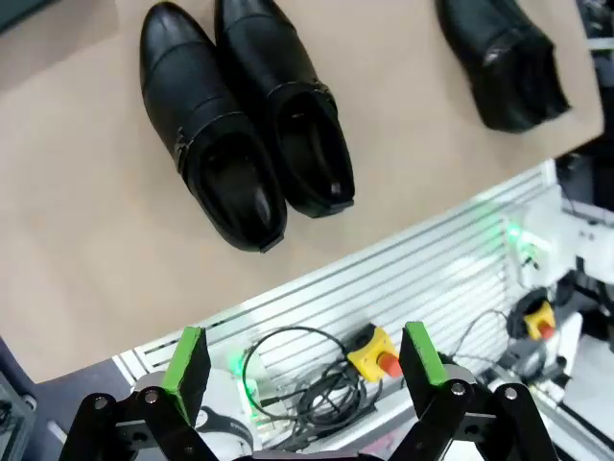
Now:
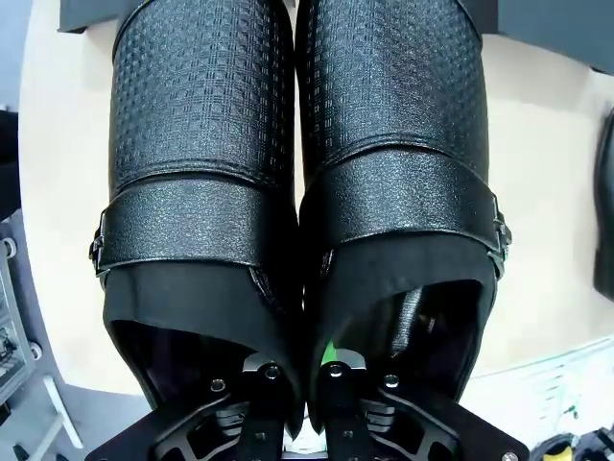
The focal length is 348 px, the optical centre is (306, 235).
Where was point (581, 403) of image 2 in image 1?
[537, 253]
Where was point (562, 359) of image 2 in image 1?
[498, 213]
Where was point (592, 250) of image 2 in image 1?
[467, 89]
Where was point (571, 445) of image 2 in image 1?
[548, 299]
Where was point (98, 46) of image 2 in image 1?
out of view
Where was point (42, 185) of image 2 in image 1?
out of view
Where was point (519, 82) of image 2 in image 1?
out of view
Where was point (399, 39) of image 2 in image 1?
out of view
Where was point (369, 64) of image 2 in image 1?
out of view
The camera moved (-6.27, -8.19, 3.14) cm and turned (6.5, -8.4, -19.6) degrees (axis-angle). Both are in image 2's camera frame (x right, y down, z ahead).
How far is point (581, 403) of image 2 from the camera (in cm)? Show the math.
Same point in image 1: (537, 253)
Lens distortion: too large to triangulate
Depth by eye ~ 53.2 cm
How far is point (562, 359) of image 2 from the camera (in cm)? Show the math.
Same point in image 1: (498, 213)
Lens distortion: too large to triangulate
Depth by eye ~ 56.6 cm
